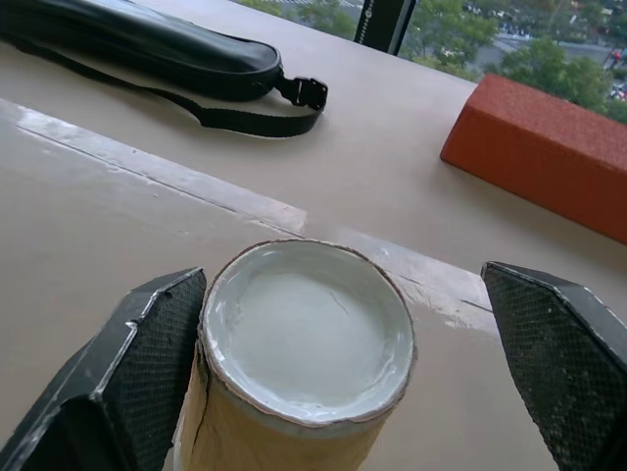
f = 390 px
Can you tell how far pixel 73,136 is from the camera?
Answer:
About 21.2 cm.
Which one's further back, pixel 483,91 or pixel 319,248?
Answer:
Pixel 483,91.
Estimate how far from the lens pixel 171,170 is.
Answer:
About 21.1 cm.
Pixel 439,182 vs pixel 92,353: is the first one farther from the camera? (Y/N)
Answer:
Y.
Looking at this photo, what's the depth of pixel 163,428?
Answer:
About 7.0 cm.
